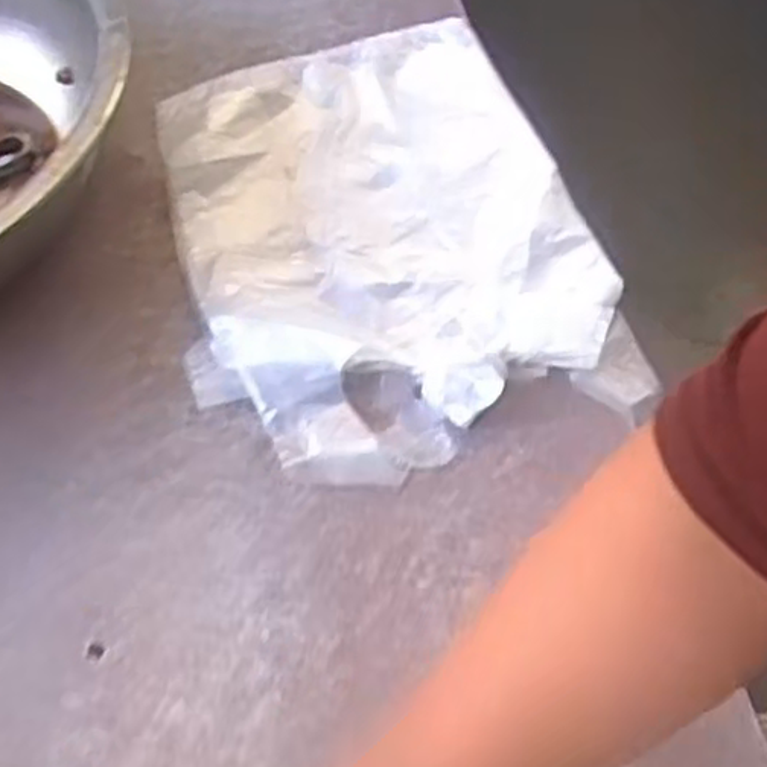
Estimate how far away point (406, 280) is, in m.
0.65
